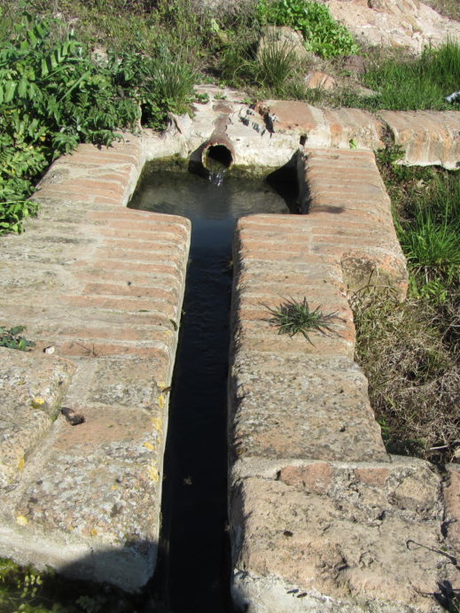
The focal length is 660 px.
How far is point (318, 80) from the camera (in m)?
5.488
